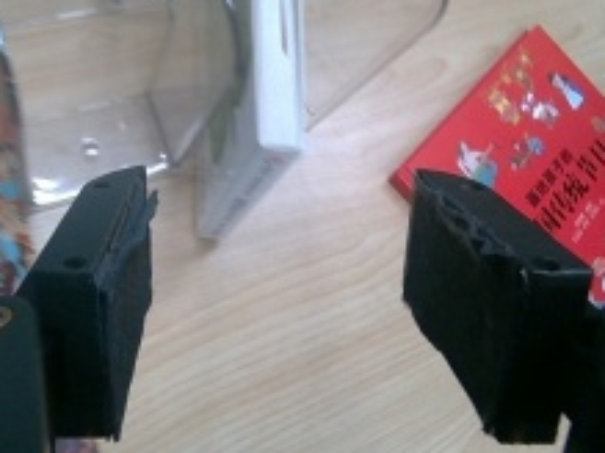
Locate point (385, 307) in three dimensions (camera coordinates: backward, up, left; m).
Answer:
(-0.351, -0.046, -0.045)

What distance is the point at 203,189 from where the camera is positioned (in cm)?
29.4

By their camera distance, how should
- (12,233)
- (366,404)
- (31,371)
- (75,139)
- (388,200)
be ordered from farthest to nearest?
(388,200), (366,404), (75,139), (12,233), (31,371)

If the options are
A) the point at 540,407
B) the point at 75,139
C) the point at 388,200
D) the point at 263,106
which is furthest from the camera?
the point at 388,200

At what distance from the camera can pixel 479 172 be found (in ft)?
1.270

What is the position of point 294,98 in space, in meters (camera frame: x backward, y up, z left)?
(-0.197, 0.042, 0.003)

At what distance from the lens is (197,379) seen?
0.298 meters

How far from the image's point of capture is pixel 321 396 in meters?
0.323

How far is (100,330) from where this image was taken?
0.073 m

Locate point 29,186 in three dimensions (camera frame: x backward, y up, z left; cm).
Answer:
(-28.3, 2.0, 13.6)

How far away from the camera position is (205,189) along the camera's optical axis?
0.288 meters

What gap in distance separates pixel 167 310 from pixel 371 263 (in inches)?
4.81

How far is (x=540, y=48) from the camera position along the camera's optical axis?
435 millimetres

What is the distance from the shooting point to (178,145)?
0.318 metres

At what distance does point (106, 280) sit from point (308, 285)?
26.3 cm

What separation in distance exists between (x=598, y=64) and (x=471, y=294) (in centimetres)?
44.8

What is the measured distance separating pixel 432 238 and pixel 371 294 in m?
0.253

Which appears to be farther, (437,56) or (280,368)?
(437,56)

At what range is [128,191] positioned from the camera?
0.314ft

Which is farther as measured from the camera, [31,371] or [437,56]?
[437,56]

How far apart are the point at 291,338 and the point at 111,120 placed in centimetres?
15.1

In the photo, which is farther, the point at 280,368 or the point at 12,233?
the point at 280,368

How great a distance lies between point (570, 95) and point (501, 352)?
1.317 feet
